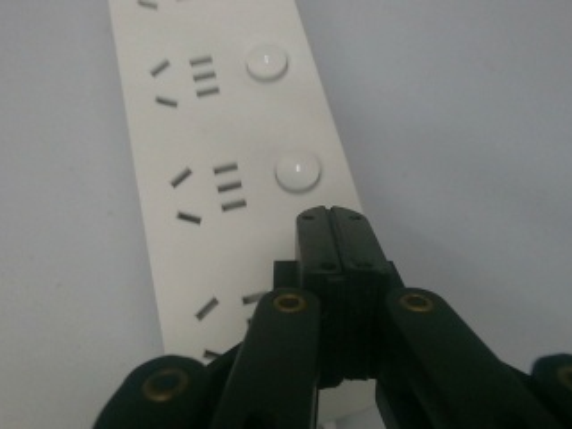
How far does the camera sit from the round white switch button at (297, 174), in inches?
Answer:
4.7 in
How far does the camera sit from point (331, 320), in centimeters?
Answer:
7.0 cm
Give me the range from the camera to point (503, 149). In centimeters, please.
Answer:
16.0 cm
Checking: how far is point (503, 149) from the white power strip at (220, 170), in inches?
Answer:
4.6 in
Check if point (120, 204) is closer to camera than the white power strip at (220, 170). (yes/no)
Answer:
No
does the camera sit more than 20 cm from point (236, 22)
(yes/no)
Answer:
No
